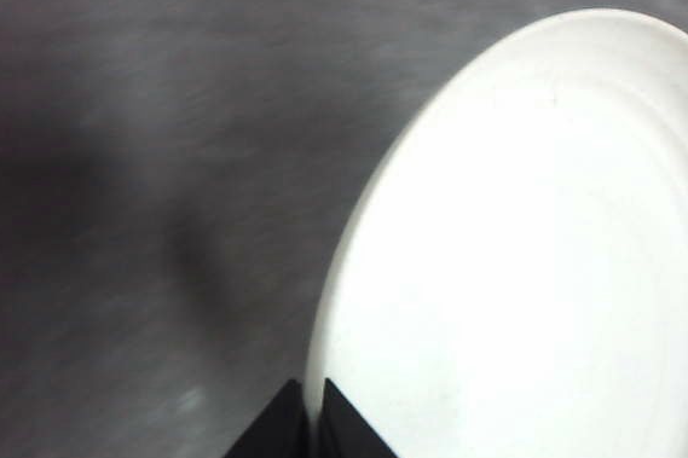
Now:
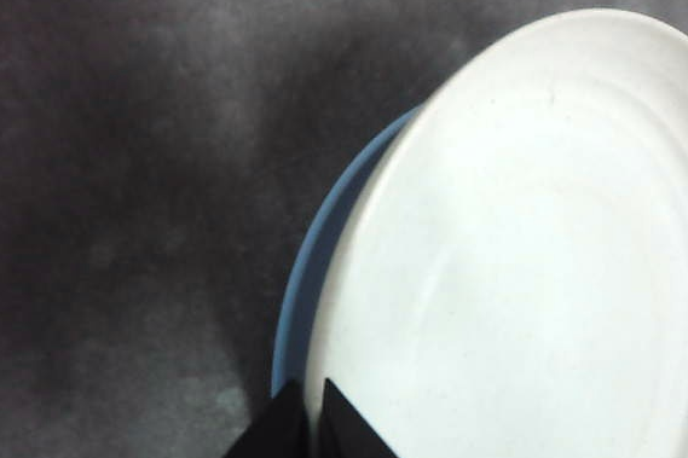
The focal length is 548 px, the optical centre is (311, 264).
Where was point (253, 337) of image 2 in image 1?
hidden
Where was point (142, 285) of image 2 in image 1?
hidden
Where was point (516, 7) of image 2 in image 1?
hidden
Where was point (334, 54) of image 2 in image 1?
hidden
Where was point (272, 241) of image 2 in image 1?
hidden
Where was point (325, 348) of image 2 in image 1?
moved
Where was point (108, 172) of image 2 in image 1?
hidden
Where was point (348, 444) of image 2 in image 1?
on the gripper
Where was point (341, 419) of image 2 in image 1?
on the gripper
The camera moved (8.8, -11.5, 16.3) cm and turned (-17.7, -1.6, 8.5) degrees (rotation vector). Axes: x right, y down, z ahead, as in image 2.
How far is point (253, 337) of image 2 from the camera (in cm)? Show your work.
In image 1: hidden, so can't triangulate
Depth ≈ 17.2 cm
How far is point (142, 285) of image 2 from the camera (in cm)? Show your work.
In image 1: hidden, so can't triangulate
Depth ≈ 16.0 cm
